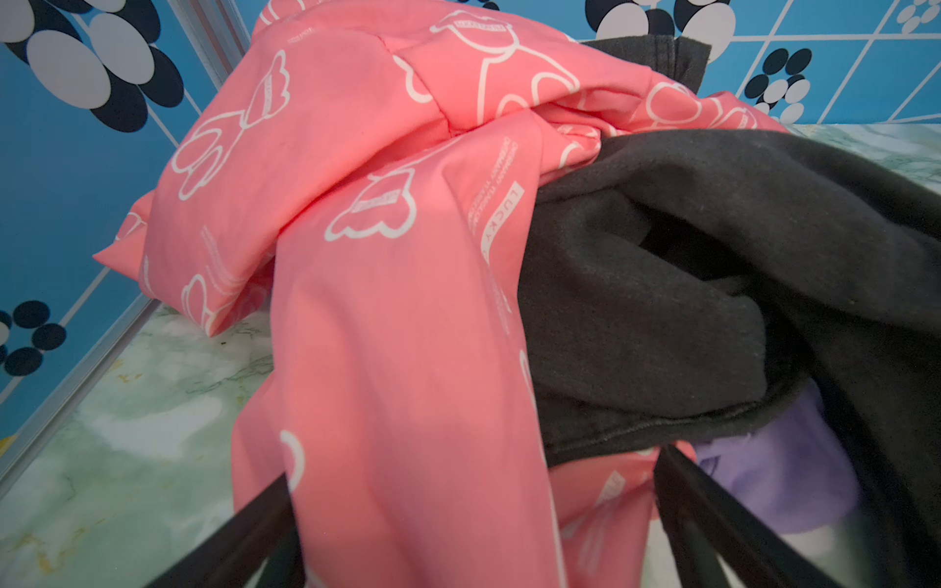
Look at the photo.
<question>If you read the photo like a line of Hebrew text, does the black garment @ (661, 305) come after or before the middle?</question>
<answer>before</answer>
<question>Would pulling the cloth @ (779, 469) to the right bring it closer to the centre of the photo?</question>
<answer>no</answer>
